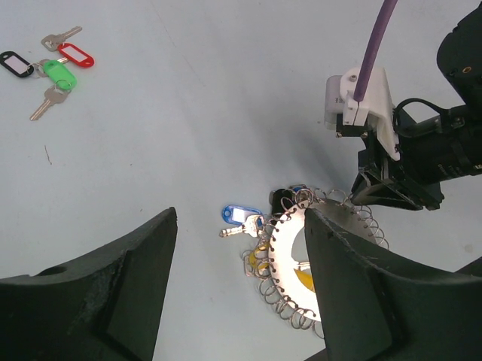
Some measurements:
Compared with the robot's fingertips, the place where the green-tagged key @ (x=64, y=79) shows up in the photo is higher.
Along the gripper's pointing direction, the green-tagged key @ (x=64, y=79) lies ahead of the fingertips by 243 mm.
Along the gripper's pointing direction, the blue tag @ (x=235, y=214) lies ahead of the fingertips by 107 mm.
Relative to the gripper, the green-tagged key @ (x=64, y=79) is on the left.
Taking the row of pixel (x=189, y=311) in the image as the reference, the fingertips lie above it.
